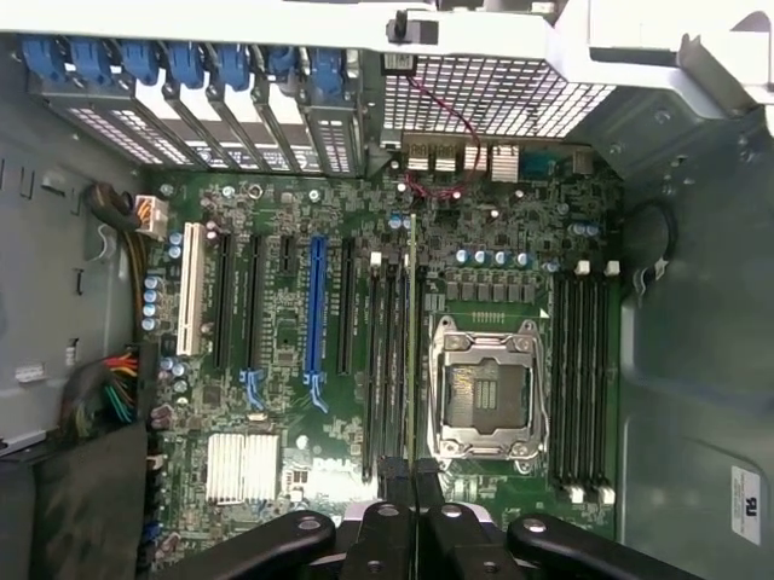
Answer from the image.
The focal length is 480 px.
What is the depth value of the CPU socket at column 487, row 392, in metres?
0.314 m.
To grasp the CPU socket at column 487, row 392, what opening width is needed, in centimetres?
7.5 cm.
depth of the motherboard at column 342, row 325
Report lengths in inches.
12.3 in.
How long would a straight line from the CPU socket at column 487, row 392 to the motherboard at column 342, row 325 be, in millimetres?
105 mm.
